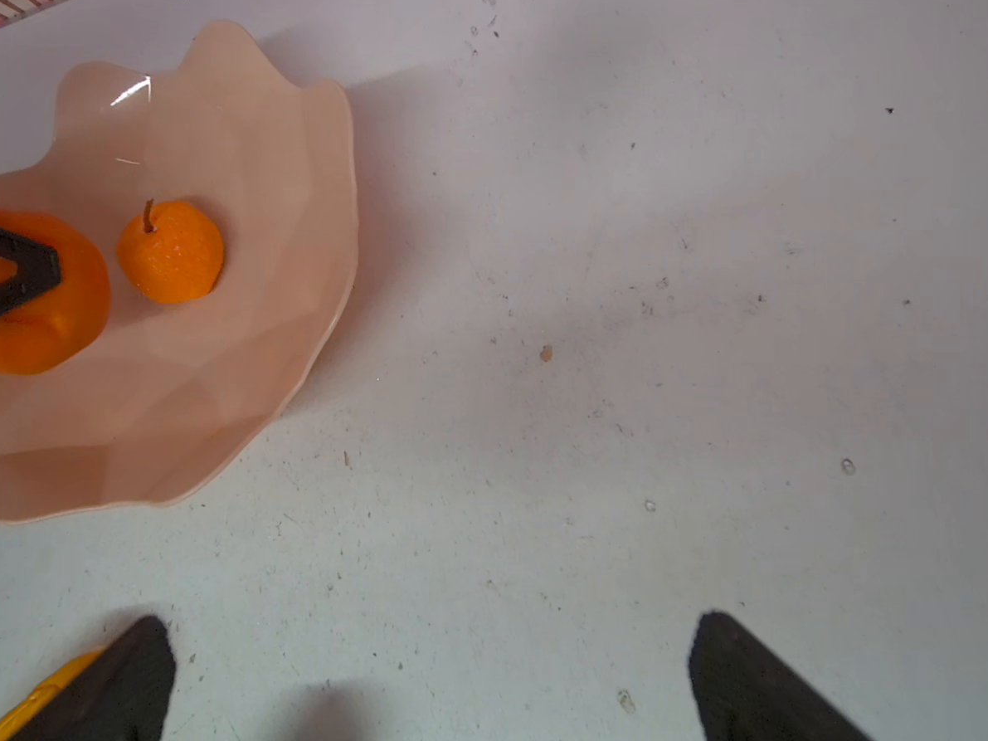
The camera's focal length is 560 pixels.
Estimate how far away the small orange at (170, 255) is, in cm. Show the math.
Physical span ≈ 5.2 cm
Edge pixels: (140, 291), (205, 215)
Span in the image = √((205 - 140)² + (291 - 215)²) = 100 px
Distance = focal length · physical span / span in the image = 560 · 5.2 / 100 = 29.1 cm
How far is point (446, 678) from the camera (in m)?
0.239
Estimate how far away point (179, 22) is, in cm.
43.3
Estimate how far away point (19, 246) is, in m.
0.240
